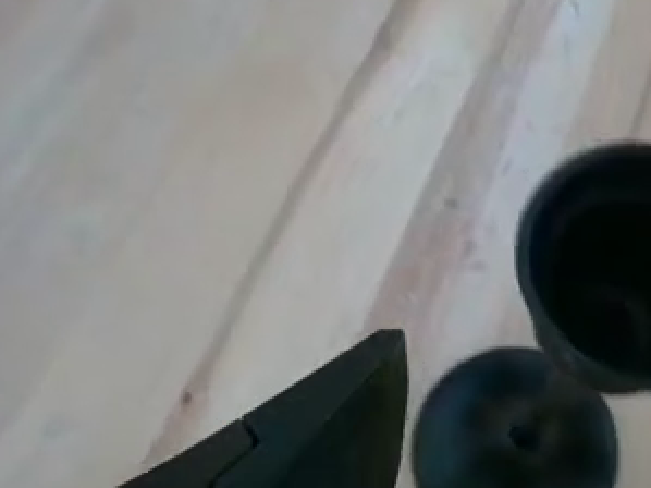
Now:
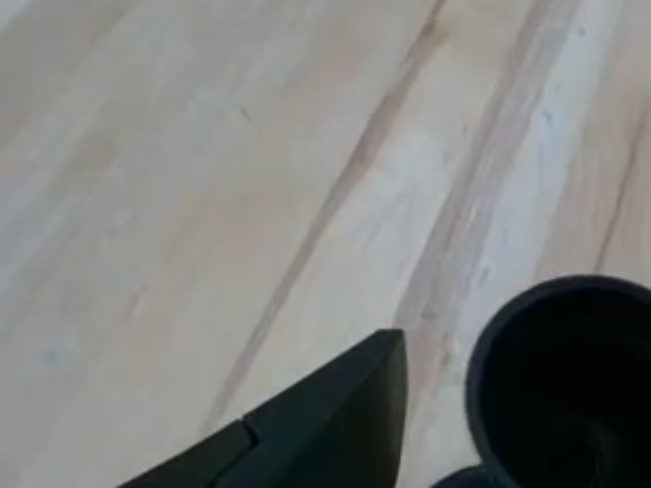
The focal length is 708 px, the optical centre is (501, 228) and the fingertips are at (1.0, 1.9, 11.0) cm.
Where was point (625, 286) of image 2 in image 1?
out of view
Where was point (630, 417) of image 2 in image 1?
out of view
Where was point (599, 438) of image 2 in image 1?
[636, 314]
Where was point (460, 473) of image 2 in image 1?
[478, 359]
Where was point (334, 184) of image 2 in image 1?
[356, 69]
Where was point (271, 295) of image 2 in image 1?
[290, 183]
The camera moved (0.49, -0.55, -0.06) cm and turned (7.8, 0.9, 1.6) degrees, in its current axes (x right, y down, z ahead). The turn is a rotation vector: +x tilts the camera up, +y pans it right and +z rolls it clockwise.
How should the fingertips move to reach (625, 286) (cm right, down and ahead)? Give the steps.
In image 1: out of view, so can't triangulate
Depth ≈ 9.4 cm
Right of the camera = (x - centre x) · depth / focal length = (625 - 501) · 9.4 / 708 = 1.6 cm
Down from the camera = (y - centre y) · depth / focal length = (286 - 228) · 9.4 / 708 = 0.8 cm
From the fingertips = (right, down, depth) - fingertips = (1.6, 0.8, 9.4) - (1.0, 1.9, 11.0) = (0.6, -1.1, -1.6) cm
Between the fingers? maybe
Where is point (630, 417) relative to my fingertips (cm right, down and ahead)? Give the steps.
In image 1: out of view, so can't triangulate
Depth ≈ 10.4 cm
Right of the camera = (x - centre x) · depth / focal length = (630 - 501) · 10.4 / 708 = 1.9 cm
Down from the camera = (y - centre y) · depth / focal length = (417 - 228) · 10.4 / 708 = 2.8 cm
From the fingertips = (right, down, depth) - fingertips = (1.9, 2.8, 10.4) - (1.0, 1.9, 11.0) = (0.9, 0.9, -0.6) cm
Between the fingers? yes
